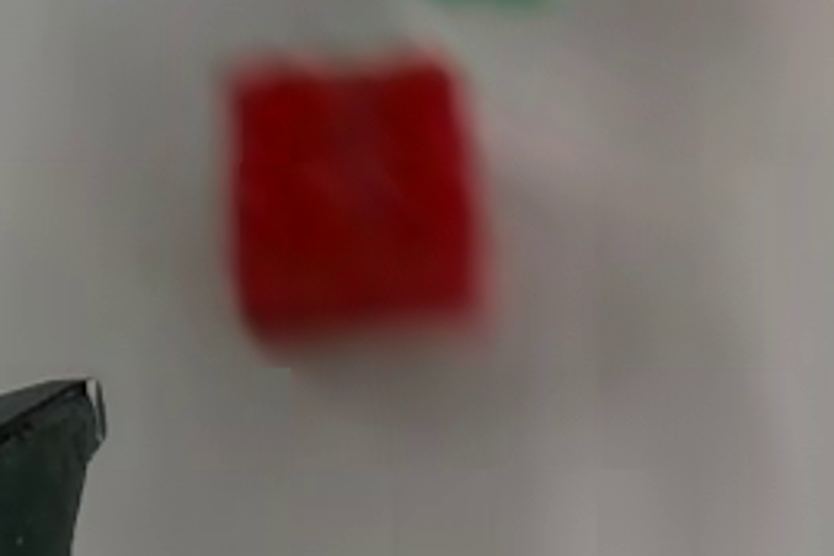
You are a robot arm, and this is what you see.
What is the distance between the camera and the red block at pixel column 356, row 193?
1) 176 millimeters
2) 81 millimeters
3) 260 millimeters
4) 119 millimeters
1
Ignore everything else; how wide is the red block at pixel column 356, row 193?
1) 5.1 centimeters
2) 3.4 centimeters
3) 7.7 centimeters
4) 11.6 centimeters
2
